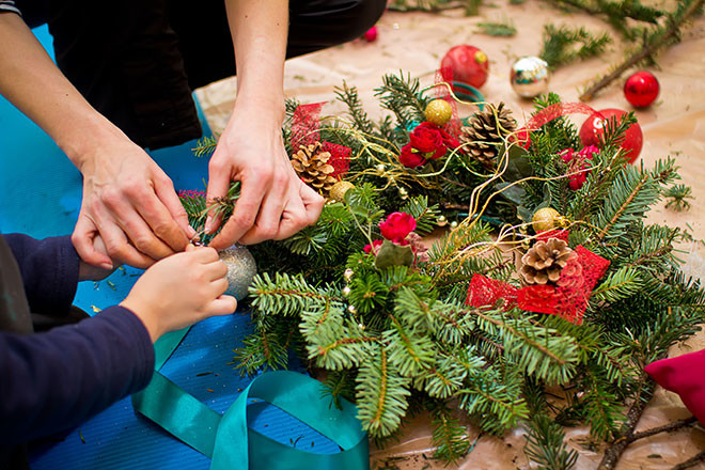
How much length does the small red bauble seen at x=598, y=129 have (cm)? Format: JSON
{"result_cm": 7}
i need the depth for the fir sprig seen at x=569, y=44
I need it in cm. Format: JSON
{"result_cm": 100}
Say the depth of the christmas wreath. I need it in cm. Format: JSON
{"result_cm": 56}
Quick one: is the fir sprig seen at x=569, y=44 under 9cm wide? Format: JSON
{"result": true}
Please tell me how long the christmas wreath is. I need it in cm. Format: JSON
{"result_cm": 45}
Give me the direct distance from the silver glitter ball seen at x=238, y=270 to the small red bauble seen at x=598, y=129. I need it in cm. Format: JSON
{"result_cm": 40}
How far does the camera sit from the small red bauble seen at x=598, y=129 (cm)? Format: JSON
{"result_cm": 71}
